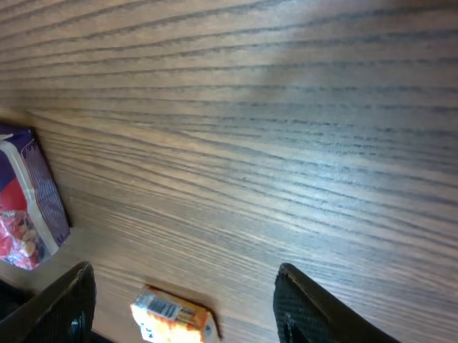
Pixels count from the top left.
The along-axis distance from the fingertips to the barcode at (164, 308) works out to 5.2 inches.
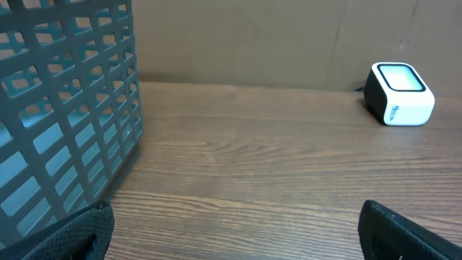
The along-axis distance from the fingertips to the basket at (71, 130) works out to 4.3 inches.
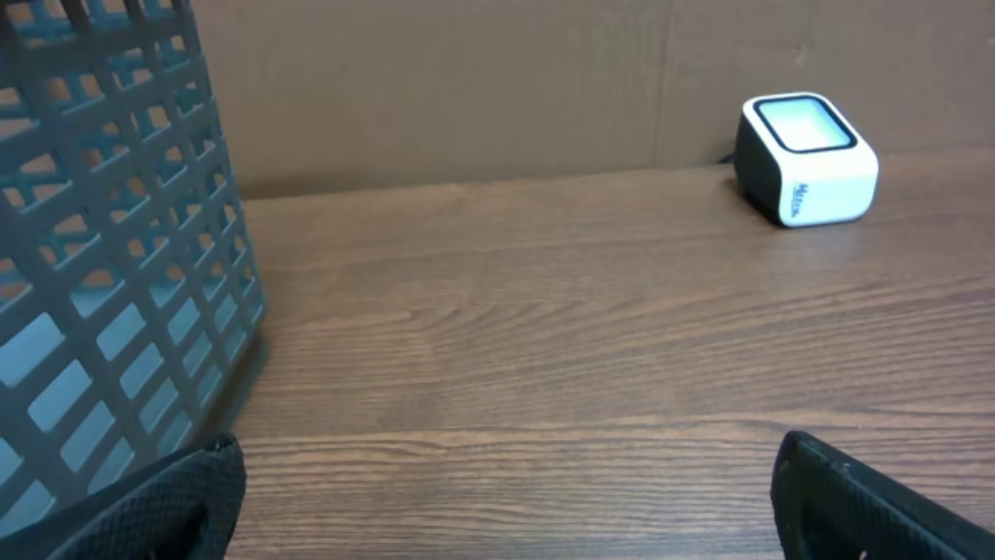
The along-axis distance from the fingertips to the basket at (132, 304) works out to 5.4 inches.
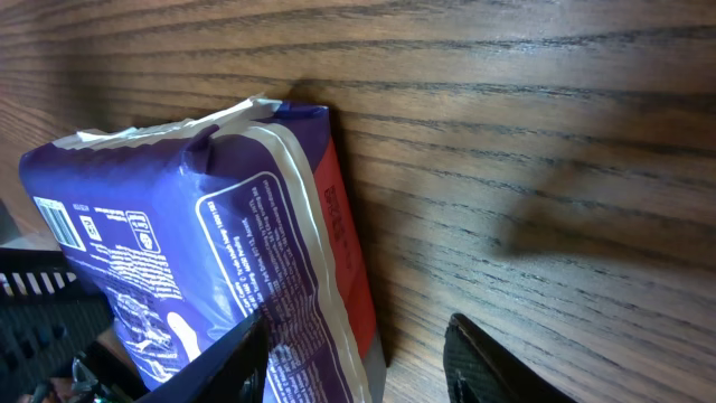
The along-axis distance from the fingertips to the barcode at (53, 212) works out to 1.7 inches.
